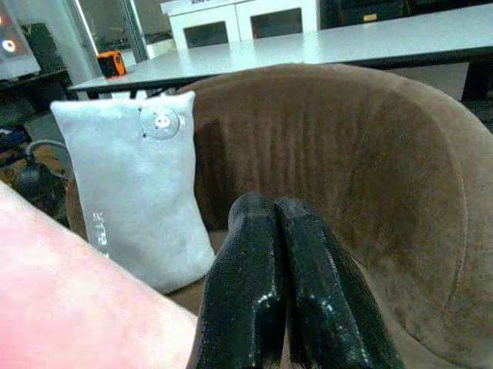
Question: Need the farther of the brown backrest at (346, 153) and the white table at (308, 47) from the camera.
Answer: The white table.

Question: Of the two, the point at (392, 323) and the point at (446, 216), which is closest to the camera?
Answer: The point at (446, 216).

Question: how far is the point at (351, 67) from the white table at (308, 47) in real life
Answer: ~39cm.

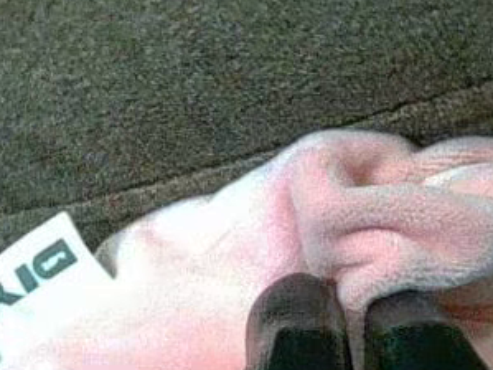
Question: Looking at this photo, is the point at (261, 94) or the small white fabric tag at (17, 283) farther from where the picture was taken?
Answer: The small white fabric tag at (17, 283).

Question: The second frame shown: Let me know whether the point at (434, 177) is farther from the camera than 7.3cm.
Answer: Yes.

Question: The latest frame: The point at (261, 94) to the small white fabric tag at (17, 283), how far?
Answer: ~6cm.

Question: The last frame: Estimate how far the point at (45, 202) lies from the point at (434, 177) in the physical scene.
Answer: ~8cm.

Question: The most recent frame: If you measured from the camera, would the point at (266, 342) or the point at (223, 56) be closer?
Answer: The point at (266, 342).

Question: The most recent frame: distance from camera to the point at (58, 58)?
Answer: ~11cm.

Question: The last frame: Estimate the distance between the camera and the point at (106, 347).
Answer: ~12cm.

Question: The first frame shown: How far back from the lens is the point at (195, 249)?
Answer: ~62cm.

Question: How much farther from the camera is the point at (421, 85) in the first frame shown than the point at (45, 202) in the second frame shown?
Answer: 43cm.

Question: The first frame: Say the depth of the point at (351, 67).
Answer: ~66cm.

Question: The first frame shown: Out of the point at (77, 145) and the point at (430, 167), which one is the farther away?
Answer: The point at (77, 145).

